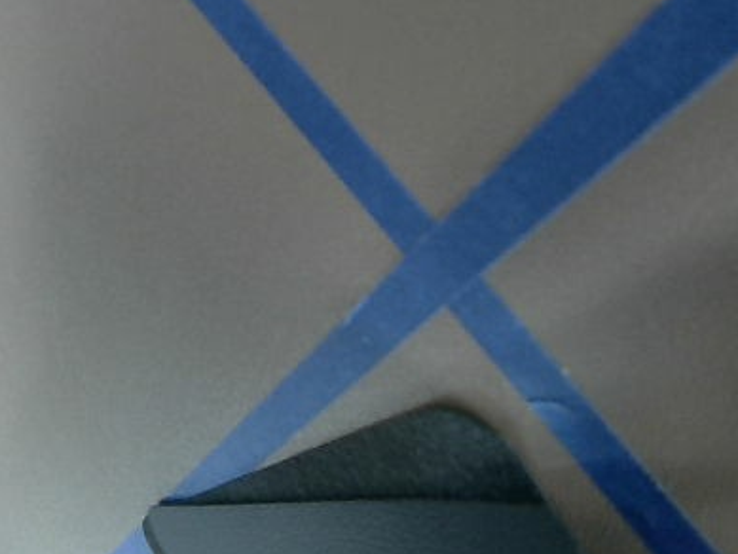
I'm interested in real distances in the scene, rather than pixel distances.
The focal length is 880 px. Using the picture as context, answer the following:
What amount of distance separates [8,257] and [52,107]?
0.241 ft

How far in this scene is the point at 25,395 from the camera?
0.977 ft

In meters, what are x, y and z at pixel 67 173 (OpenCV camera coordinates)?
(-0.075, -0.026, 0.212)

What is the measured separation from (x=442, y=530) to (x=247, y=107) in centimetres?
8.6

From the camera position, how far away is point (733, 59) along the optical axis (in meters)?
0.100

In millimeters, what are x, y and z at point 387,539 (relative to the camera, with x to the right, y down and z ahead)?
(4, 52, 178)

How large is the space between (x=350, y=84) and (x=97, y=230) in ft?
0.332

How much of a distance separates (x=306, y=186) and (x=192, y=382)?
0.079 meters

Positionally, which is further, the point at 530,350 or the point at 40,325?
the point at 40,325

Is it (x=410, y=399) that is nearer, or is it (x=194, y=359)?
(x=410, y=399)

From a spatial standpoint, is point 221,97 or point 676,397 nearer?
point 676,397

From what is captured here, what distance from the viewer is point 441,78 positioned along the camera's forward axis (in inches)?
4.98

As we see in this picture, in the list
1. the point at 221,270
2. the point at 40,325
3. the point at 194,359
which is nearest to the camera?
the point at 221,270

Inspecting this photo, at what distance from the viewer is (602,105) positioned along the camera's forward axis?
112 millimetres

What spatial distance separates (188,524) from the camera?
9.58 inches

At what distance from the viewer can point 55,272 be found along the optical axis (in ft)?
0.788

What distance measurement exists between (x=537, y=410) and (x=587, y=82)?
0.055 m

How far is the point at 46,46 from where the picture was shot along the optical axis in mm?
193

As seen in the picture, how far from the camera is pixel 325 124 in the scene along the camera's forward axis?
0.478ft

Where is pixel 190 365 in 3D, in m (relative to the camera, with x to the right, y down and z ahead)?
(-0.044, 0.022, 0.212)

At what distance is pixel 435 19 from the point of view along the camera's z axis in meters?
0.122

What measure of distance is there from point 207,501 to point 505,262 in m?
0.134

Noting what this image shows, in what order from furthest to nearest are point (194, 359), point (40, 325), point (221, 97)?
1. point (40, 325)
2. point (194, 359)
3. point (221, 97)
